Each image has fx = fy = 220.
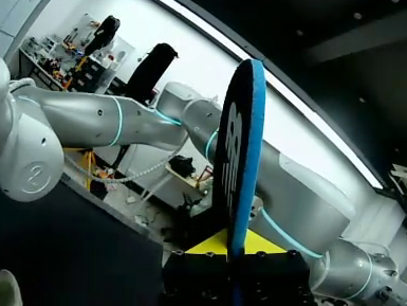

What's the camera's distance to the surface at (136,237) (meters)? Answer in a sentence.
The surface at (136,237) has a depth from the camera of 0.88m.
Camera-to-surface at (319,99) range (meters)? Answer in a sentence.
The distance between the lens and the surface at (319,99) is 2.96m.
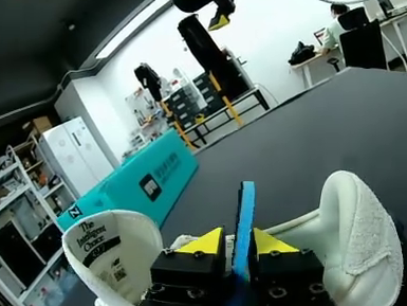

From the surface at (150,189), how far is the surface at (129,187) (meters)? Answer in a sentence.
A string stretched from the surface at (150,189) to the surface at (129,187) would measure 0.06m.
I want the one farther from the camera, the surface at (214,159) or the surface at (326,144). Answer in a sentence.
Between the surface at (214,159) and the surface at (326,144), the object deeper in the scene is the surface at (214,159).
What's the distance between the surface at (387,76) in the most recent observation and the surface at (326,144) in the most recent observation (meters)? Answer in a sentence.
Taking depth into account, the surface at (387,76) in the most recent observation and the surface at (326,144) in the most recent observation are 0.32m apart.
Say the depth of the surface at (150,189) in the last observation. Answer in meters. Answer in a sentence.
The range from the camera to the surface at (150,189) in the last observation is 0.52m.
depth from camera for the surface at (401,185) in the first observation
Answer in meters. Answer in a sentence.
In camera coordinates, the surface at (401,185) in the first observation has a depth of 2.71m.
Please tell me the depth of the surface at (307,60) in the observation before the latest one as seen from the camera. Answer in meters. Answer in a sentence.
By my estimate, the surface at (307,60) in the observation before the latest one is 2.72m from the camera.
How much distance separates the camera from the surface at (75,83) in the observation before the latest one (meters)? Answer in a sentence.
The surface at (75,83) in the observation before the latest one is at a depth of 2.44m.
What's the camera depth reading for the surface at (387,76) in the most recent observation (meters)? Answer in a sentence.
The camera is separated from the surface at (387,76) in the most recent observation by 0.41m.
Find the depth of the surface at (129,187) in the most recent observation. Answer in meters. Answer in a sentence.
The depth at the surface at (129,187) in the most recent observation is 0.47m.
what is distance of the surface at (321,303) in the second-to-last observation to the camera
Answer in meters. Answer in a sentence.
In camera coordinates, the surface at (321,303) in the second-to-last observation has a depth of 2.93m.
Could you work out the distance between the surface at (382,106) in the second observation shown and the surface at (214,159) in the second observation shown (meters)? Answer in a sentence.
The distance separating the surface at (382,106) in the second observation shown and the surface at (214,159) in the second observation shown is roughly 0.53m.
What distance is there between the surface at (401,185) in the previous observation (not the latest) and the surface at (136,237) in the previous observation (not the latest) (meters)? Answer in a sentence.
The estimated distance from the surface at (136,237) in the previous observation (not the latest) to the surface at (401,185) in the previous observation (not the latest) is 4.10m.
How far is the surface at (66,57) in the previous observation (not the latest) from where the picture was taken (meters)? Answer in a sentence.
In camera coordinates, the surface at (66,57) in the previous observation (not the latest) has a depth of 2.72m.
